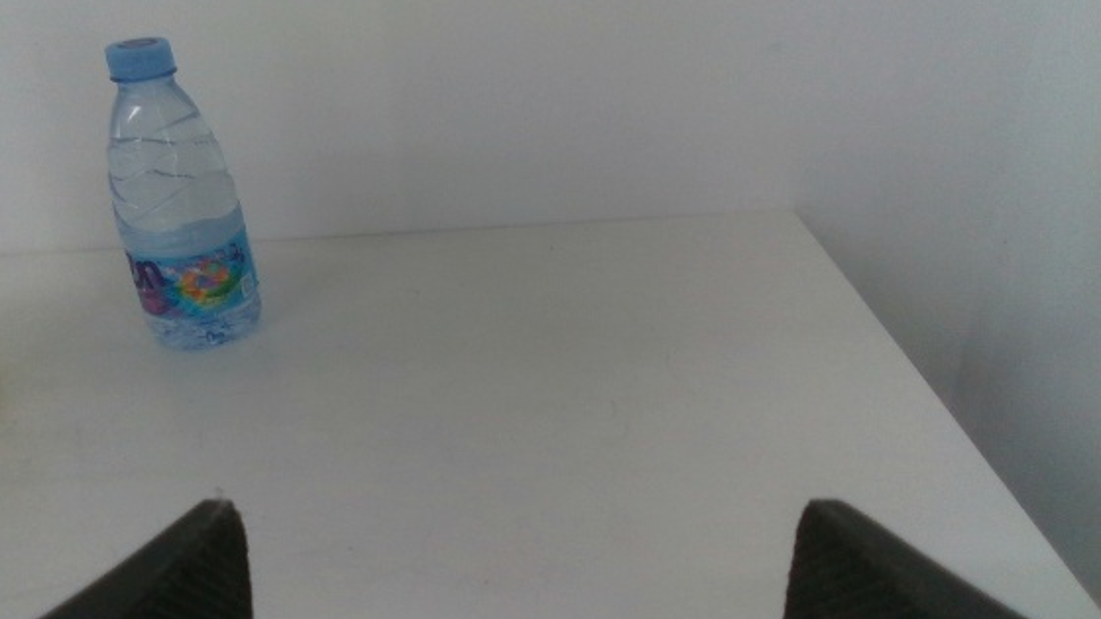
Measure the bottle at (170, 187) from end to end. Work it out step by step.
Physical span ≈ 16.9 cm
Edges: (128, 39), (215, 344)
Span in pixels = √((215 − 128)² + (344 − 39)²) = 317 px
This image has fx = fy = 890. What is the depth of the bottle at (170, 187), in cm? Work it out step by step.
Depth = focal length × physical span ÷ span in pixels = 890 × 16.9 ÷ 317 = 47.4 cm
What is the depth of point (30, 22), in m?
0.570
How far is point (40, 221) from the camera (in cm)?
64.1
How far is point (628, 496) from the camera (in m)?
0.384
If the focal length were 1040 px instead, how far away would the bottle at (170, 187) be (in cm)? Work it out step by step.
Depth = focal length × physical span ÷ span in pixels = 1040 × 16.9 ÷ 317 = 55.4 cm
